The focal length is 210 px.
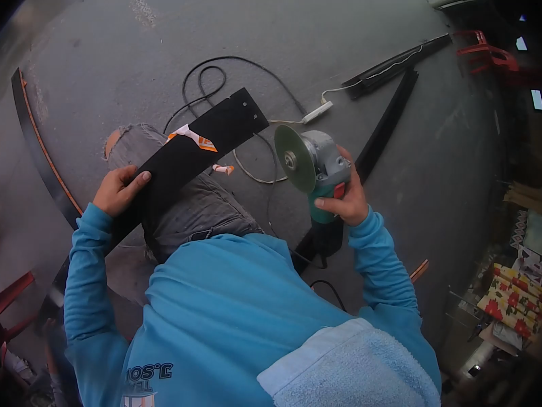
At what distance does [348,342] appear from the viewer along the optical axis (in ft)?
0.453

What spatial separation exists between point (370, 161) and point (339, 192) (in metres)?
0.724

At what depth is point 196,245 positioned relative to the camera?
1.103 ft

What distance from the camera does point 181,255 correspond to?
31.8 centimetres

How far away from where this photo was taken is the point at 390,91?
843mm

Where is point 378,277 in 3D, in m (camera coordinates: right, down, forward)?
(0.198, 0.133, 0.327)

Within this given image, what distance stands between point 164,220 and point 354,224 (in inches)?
13.78

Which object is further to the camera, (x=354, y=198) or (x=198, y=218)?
(x=198, y=218)

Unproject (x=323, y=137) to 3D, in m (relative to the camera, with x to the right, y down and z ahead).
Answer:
(0.070, -0.087, 0.261)

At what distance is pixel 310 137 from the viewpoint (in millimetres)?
263

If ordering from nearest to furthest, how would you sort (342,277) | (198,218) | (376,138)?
(198,218), (342,277), (376,138)

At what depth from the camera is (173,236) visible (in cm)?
38.3

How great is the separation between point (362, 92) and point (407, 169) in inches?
18.94

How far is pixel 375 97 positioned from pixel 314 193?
847mm

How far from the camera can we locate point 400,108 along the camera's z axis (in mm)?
879

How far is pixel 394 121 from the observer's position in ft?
2.900

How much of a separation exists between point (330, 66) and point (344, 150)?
2.193 ft

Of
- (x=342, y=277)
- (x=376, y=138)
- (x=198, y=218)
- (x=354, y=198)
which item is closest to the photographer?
(x=354, y=198)

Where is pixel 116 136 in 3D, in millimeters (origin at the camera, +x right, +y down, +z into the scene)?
(-330, -147, 337)

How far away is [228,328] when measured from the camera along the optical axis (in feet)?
0.594

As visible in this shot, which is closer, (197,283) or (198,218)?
(197,283)

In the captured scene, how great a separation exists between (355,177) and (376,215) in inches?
3.16
